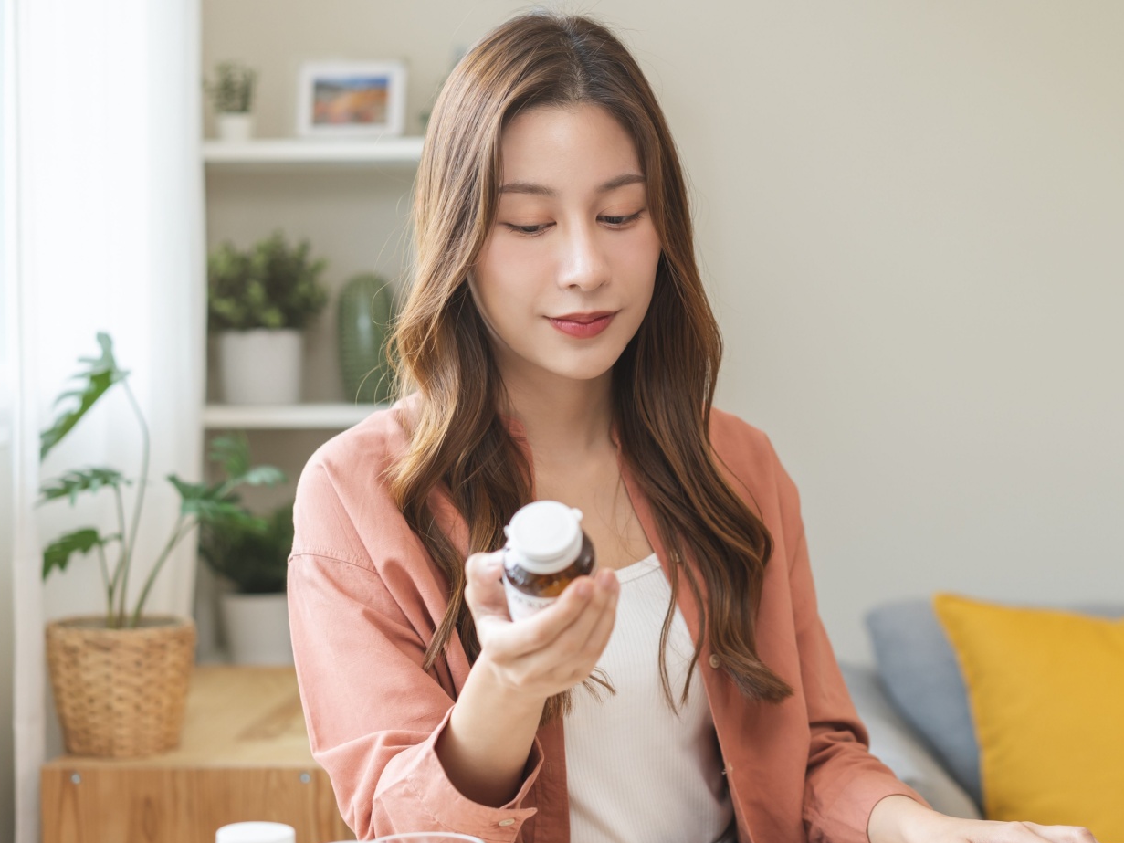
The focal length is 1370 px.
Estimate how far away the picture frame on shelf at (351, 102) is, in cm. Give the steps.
Opposite edges: (297, 97), (406, 97)
Physical span: about 20.0 cm
Apparent span = 406 - 297 = 109 px
Depth = focal length * physical span / apparent span = 1370 * 20.0 / 109 = 251.4 cm
